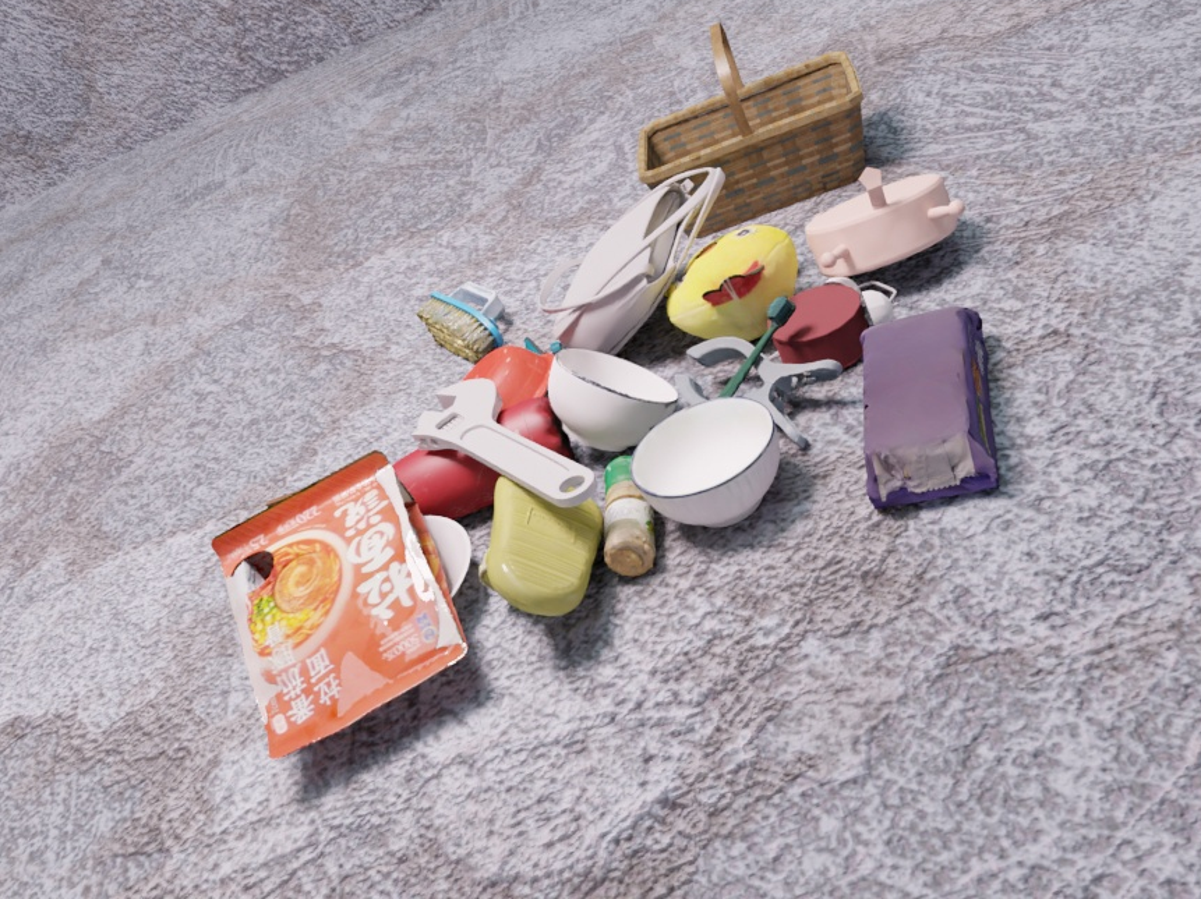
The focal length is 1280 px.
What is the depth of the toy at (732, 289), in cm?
120.9
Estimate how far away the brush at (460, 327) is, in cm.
140.6
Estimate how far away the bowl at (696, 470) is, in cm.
99.1
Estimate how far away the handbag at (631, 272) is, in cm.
125.1
